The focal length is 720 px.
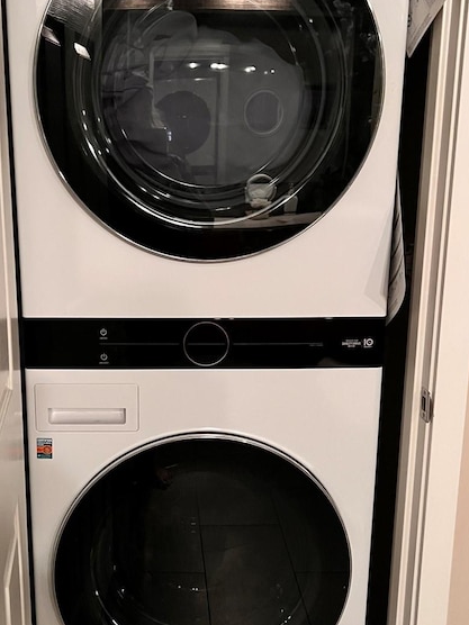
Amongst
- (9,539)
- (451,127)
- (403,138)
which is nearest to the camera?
(9,539)

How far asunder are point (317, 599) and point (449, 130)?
88 centimetres

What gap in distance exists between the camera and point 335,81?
46.2 inches

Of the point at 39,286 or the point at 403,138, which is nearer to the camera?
the point at 39,286

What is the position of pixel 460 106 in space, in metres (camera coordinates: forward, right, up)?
(1.16, 0.36, 0.33)

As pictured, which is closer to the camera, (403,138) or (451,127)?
(451,127)

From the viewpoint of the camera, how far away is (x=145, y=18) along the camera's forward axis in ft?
3.66

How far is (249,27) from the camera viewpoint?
44.7 inches

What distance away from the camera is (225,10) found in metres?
1.12

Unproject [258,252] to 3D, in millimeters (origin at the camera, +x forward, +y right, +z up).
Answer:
(1214, 39, 102)

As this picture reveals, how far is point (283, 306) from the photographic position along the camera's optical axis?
126cm

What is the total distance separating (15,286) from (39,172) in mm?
192

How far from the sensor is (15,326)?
111 cm

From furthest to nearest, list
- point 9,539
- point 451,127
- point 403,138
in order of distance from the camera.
point 403,138, point 451,127, point 9,539

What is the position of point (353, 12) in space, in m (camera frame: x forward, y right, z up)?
(1.15, 0.19, 0.48)

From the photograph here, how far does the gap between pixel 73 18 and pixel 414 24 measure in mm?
553

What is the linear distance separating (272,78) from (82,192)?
360 millimetres

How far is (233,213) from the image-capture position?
1.20 meters

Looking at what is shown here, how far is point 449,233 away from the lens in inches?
47.1

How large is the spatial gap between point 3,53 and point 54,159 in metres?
0.18

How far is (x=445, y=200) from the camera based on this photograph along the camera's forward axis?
119cm

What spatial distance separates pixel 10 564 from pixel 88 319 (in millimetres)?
424
